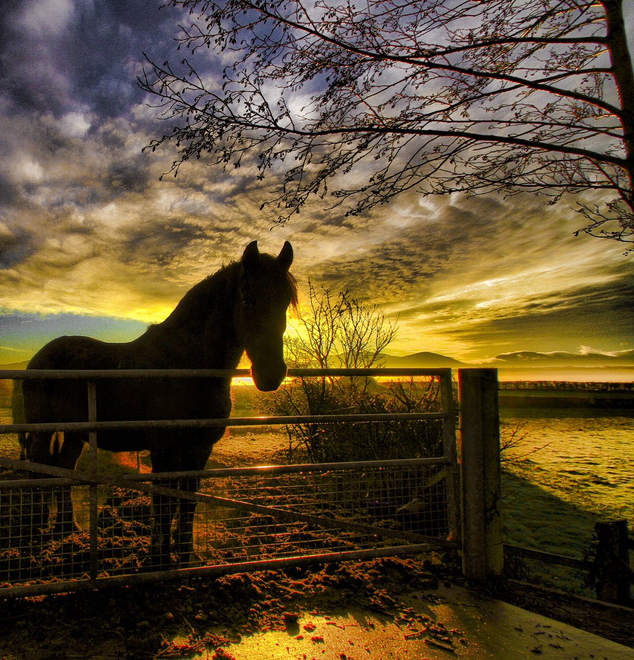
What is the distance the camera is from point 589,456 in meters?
11.0

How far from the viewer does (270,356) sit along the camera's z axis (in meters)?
2.49

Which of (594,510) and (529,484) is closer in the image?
(594,510)

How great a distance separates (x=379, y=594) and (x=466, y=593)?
1.92 ft

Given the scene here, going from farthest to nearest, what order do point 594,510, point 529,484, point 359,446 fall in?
point 529,484, point 594,510, point 359,446

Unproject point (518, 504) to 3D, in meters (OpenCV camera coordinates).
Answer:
(3.53, 3.04, 6.90)

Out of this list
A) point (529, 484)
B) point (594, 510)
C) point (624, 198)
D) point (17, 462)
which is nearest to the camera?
point (17, 462)

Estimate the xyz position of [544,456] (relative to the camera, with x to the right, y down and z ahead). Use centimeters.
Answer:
(626, 349, 1085)

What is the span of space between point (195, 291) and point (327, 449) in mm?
3348

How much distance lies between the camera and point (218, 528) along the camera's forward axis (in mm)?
3986

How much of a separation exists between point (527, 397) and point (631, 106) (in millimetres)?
36004

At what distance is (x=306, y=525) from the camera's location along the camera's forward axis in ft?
11.9

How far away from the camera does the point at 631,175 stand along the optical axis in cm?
377

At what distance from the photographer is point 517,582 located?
9.02 feet

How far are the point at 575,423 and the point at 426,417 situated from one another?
22755mm

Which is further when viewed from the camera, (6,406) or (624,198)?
(6,406)

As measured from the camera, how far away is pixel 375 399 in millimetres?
5488

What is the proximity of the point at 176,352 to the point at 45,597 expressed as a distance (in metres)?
1.68

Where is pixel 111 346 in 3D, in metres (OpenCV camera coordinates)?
(-1.83, 0.15, 3.52)

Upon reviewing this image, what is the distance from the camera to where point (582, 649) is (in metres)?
2.00

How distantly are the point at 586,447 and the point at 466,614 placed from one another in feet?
43.3

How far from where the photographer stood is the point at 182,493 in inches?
99.6
